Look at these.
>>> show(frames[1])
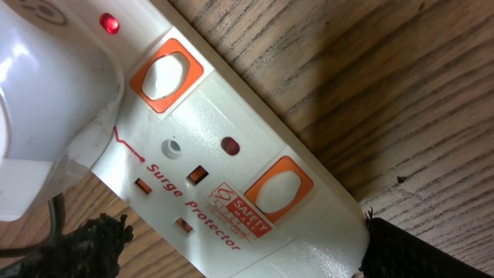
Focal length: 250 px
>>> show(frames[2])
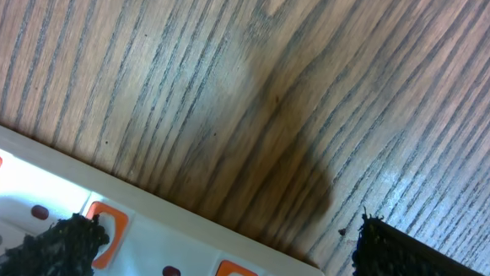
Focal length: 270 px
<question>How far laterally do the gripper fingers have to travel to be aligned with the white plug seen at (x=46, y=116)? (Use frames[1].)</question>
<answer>Left 0.046 meters.</answer>
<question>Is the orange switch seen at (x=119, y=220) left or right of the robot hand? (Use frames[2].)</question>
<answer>Left.</answer>
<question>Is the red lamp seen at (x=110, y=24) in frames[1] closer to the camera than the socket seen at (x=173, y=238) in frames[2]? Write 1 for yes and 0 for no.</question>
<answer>1</answer>
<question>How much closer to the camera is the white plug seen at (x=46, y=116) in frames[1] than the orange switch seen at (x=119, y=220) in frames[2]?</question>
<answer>0.047 meters.</answer>
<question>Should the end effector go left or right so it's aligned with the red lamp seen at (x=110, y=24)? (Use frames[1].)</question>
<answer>Left.</answer>
